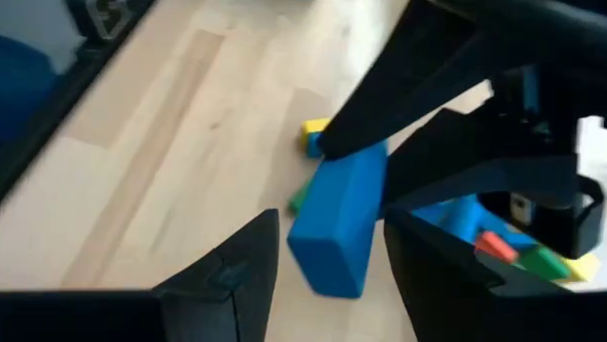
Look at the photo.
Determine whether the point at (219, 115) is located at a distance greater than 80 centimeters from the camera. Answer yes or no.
No.
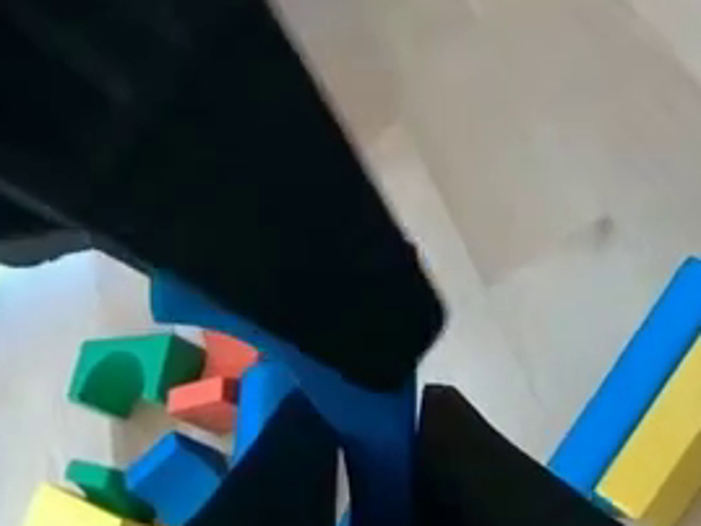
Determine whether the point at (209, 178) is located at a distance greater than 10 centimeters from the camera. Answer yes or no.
No.
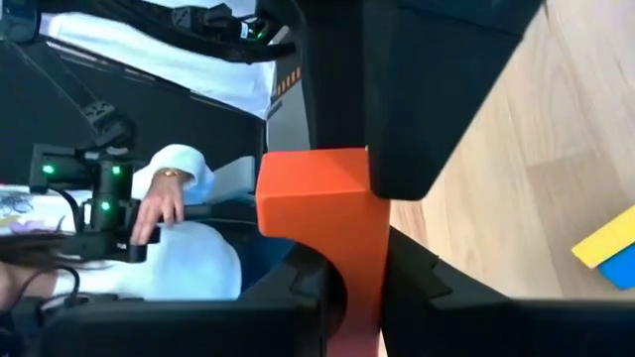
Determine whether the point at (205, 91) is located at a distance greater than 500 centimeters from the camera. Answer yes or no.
No.
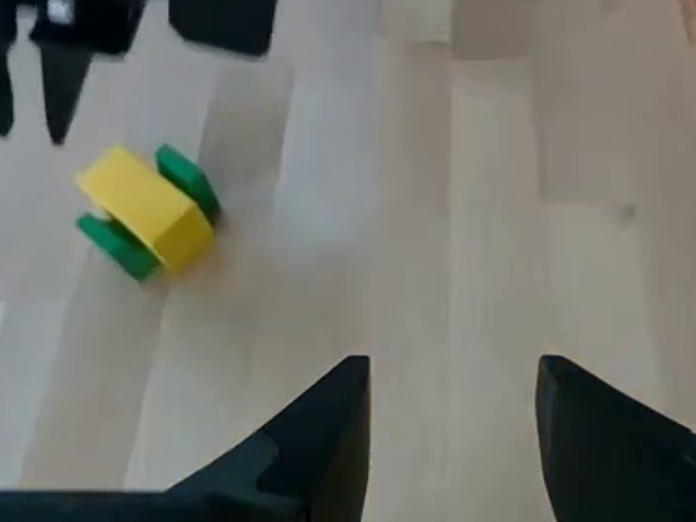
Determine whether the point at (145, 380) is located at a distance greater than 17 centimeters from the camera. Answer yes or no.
Yes.
